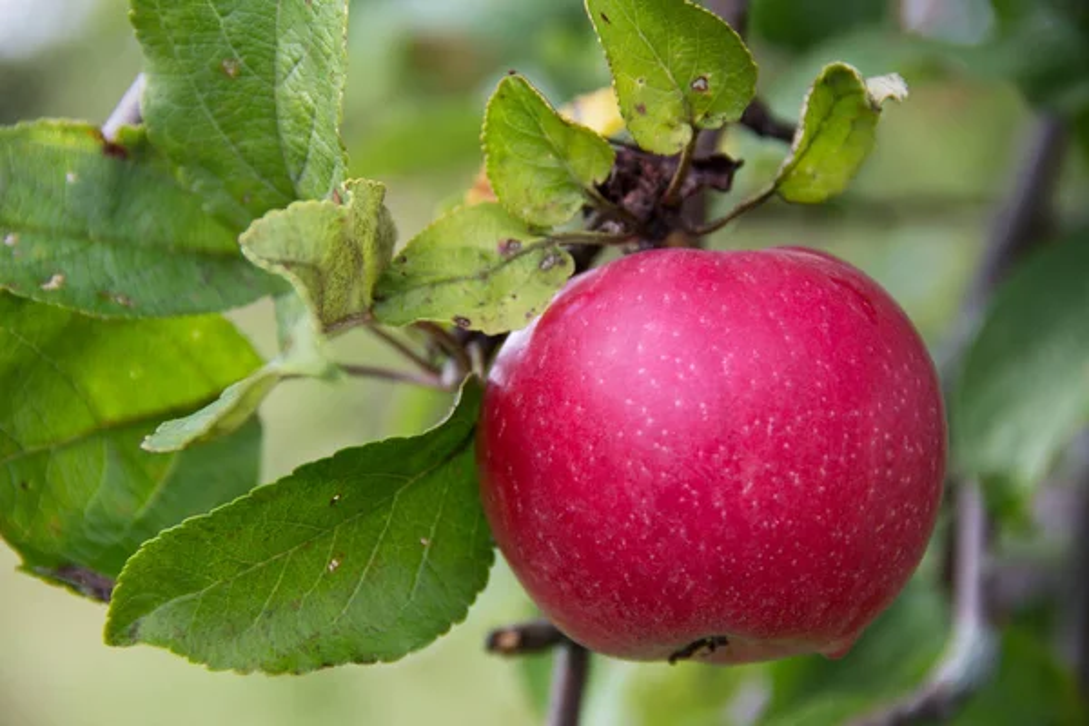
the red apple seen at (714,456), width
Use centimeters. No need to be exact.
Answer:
7 centimeters.
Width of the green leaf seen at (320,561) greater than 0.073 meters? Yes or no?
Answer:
No.
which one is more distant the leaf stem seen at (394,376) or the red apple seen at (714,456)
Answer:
The leaf stem.
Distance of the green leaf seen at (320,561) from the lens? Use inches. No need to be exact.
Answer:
12 inches.
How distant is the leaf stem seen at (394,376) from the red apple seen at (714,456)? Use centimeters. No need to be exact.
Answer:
8 centimeters.
